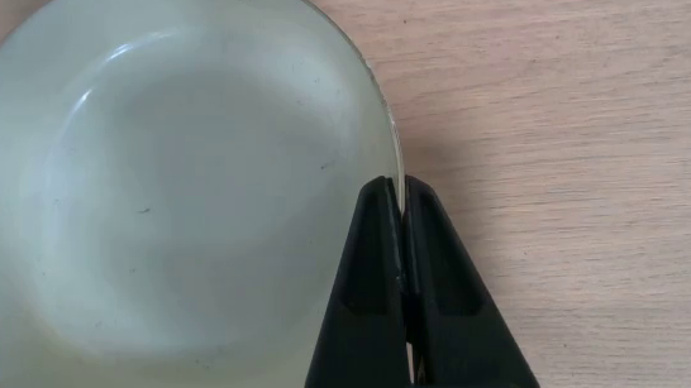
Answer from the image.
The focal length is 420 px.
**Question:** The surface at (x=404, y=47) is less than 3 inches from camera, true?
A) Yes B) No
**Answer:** B) No

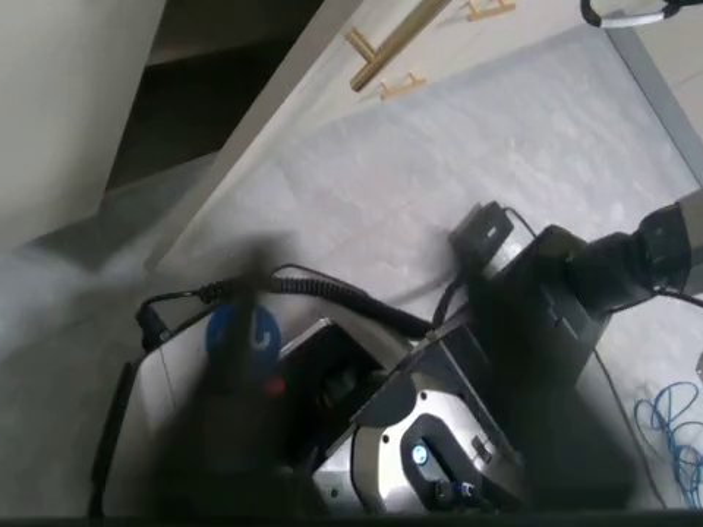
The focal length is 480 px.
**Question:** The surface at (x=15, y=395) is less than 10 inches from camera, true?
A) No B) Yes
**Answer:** A) No

